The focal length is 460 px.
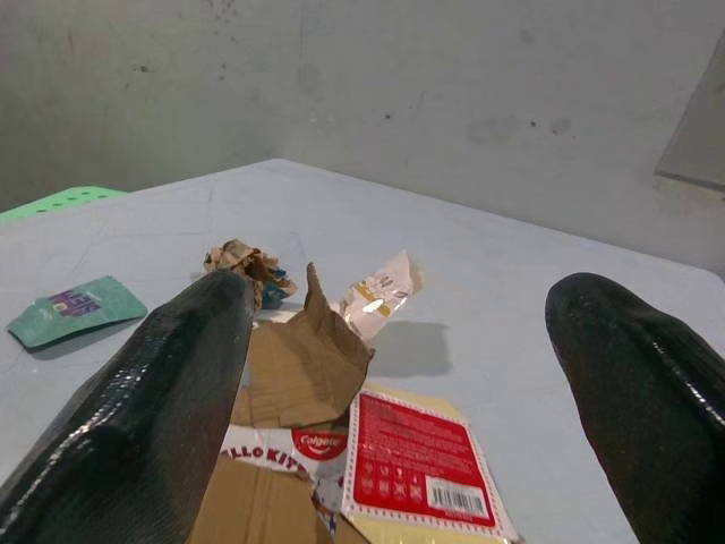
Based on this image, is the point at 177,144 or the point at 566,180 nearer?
the point at 566,180

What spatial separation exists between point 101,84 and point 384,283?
1008mm

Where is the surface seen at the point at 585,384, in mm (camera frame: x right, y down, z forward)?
(43, 23, 87)

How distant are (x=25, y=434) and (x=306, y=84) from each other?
0.772m

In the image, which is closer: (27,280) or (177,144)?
(27,280)

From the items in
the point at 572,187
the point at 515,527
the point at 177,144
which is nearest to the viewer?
the point at 515,527

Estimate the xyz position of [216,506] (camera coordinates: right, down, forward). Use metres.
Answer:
(-0.069, 0.117, 0.223)

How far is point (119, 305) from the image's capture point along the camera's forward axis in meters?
0.375

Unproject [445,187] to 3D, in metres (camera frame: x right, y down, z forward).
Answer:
(0.165, -0.149, 0.878)

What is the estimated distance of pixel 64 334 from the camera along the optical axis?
0.331m

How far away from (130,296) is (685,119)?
783 mm

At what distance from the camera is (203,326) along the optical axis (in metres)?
0.072

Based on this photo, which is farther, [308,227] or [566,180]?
[566,180]

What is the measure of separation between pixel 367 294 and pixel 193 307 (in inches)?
12.25

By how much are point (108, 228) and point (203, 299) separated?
0.515 metres

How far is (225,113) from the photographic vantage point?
95.3cm

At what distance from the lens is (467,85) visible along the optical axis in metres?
0.841

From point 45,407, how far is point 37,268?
193mm

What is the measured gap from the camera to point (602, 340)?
3.18 inches

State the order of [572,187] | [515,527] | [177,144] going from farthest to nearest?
[177,144] > [572,187] > [515,527]

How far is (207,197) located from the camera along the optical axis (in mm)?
686

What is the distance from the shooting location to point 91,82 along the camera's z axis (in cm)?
107.1

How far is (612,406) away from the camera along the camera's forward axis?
0.078m
